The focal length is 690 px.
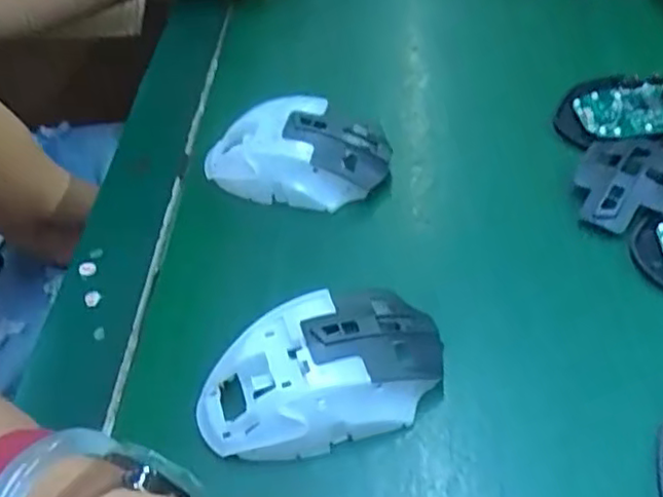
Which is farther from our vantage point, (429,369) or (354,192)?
(354,192)

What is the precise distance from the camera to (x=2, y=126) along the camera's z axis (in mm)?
466

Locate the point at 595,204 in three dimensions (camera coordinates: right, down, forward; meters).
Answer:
(0.144, -0.024, 0.376)

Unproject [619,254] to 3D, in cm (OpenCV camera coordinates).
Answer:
(15.3, 0.3, 36.7)

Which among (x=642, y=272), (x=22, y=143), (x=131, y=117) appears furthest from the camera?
(x=131, y=117)

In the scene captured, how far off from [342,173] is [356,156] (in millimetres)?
15

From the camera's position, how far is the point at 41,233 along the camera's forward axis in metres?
0.524

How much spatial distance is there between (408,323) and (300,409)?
68 millimetres

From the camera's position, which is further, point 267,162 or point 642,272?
point 267,162

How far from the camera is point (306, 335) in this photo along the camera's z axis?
0.312 m

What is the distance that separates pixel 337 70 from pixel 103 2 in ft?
0.871

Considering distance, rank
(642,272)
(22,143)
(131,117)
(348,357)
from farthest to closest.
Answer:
(131,117)
(22,143)
(642,272)
(348,357)

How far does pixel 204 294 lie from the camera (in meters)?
0.505

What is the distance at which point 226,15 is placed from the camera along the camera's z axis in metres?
0.645

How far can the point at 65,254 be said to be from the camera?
558 millimetres

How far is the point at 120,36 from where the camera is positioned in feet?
2.265

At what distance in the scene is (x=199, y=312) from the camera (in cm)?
50.9

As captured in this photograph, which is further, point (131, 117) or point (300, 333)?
point (131, 117)

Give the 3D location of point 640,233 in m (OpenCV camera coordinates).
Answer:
(0.164, -0.008, 0.368)

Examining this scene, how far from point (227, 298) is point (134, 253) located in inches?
5.14

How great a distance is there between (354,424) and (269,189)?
0.162 meters

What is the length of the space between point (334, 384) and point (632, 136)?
0.250 m

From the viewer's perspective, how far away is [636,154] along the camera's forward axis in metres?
0.396
